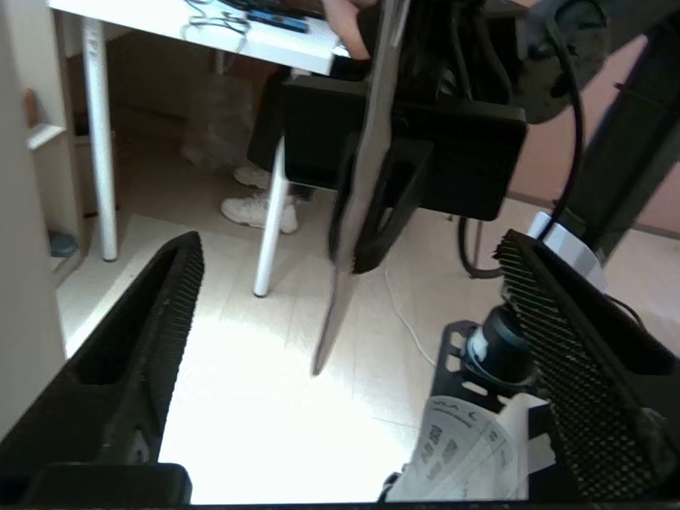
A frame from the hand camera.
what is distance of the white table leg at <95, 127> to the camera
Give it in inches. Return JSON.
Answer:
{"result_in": 43.8}
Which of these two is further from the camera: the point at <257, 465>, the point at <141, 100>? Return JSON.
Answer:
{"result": "point at <141, 100>"}
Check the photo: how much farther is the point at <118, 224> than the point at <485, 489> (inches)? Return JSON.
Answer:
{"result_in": 48.0}
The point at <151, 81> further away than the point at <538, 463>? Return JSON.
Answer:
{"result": true}
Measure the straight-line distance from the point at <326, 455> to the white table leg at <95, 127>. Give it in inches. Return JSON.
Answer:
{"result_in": 38.2}
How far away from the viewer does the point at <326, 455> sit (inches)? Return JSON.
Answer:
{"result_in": 41.2}
